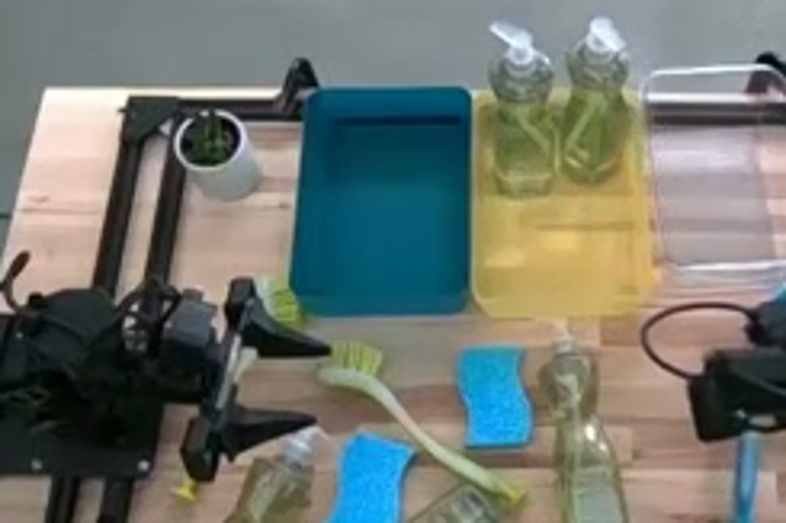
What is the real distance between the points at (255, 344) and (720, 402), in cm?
41.4
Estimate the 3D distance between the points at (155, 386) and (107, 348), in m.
0.066
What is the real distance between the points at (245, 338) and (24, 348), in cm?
17.9
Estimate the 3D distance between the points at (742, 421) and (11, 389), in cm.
63.2
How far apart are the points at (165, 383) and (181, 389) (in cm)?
1.6
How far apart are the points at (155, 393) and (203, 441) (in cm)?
8.1
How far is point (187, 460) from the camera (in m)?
0.811
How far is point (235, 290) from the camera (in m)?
0.908
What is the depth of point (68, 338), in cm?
78.5
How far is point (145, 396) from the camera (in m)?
0.864
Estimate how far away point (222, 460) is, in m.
0.867
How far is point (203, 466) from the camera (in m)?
0.818
